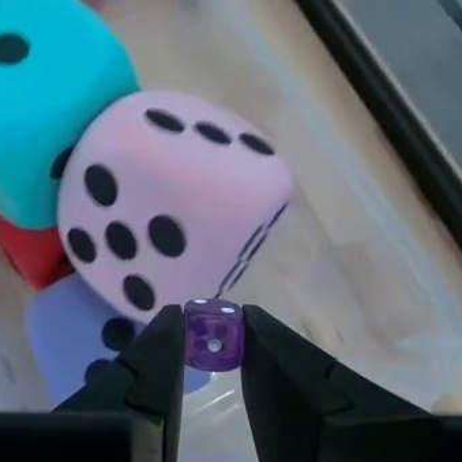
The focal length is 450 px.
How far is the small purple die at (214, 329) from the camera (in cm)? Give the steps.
True span ~ 1.7 cm
Edge pixels: (213, 299), (216, 371)
Span in the image = sqrt((216 - 213)**2 + (371 - 299)**2) = 72 px
Distance = focal length * true span / span in the image = 450 * 1.7 / 72 = 10.6 cm
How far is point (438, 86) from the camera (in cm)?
159.6
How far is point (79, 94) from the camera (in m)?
0.168
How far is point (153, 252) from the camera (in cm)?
17.0
